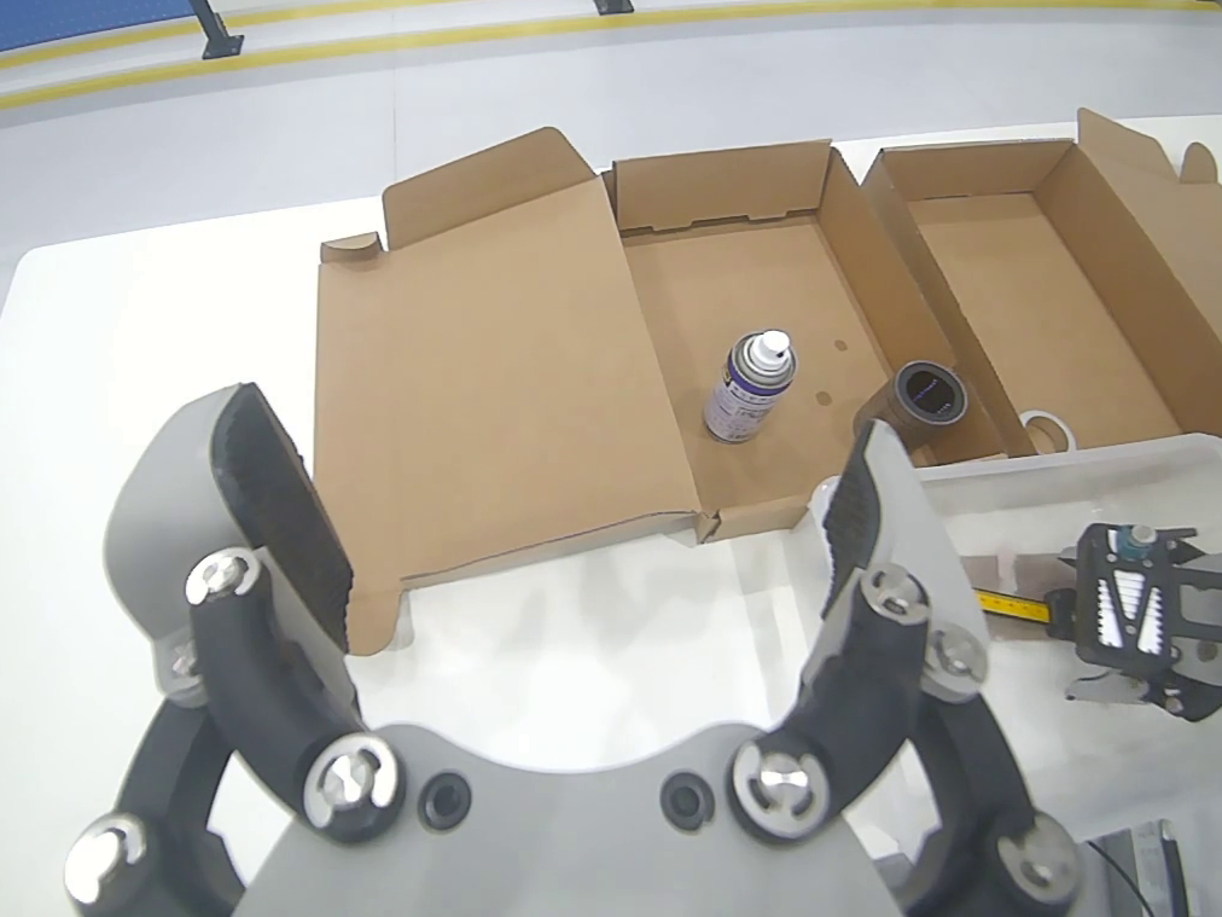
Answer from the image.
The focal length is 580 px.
- required jaw opening for the spray can @ (745, 388): 42 mm
- the black roll @ (927, 398) depth (from camera): 410 mm
- depth to the spray can @ (745, 388): 383 mm
